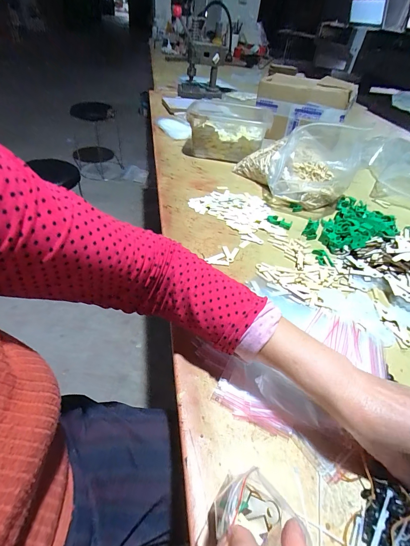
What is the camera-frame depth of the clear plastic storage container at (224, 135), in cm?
88.3
